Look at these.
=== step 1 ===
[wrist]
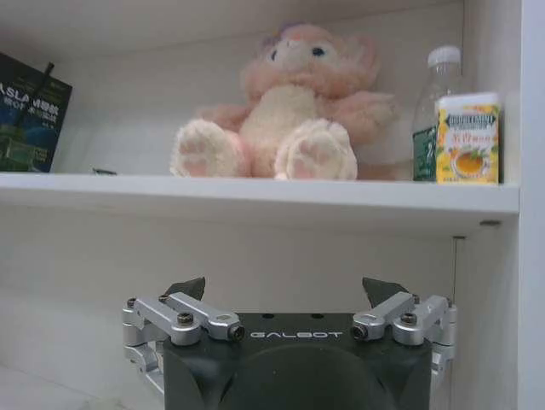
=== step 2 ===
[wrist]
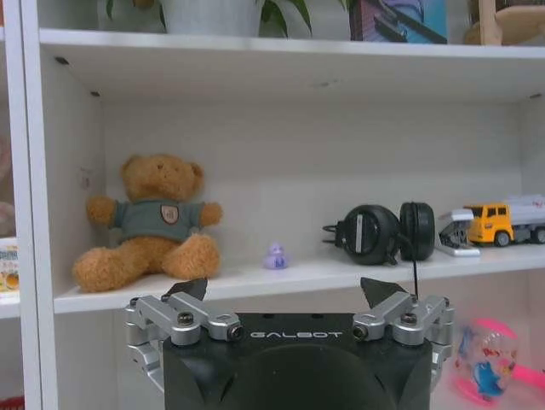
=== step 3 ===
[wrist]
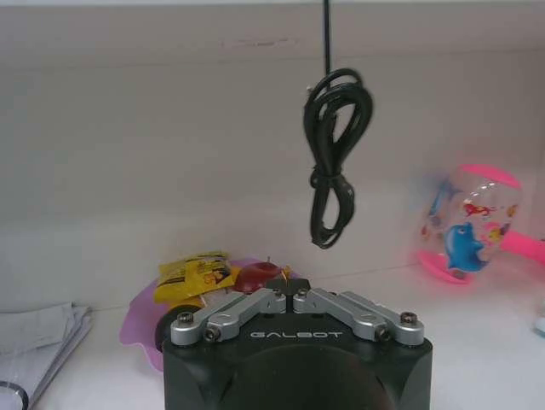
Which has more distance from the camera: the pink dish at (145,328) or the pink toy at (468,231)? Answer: the pink toy
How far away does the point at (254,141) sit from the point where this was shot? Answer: about 44.2 centimetres
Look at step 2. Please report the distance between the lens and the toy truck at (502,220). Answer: about 64.8 centimetres
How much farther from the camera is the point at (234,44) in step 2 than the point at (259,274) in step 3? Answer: 7.6 centimetres
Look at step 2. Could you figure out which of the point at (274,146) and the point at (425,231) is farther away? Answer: the point at (274,146)
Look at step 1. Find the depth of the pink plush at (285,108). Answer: about 39.1 centimetres
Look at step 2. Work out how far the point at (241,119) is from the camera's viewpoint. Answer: about 69.5 centimetres
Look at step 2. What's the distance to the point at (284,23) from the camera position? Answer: about 67.1 centimetres
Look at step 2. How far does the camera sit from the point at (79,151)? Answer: about 53.4 centimetres
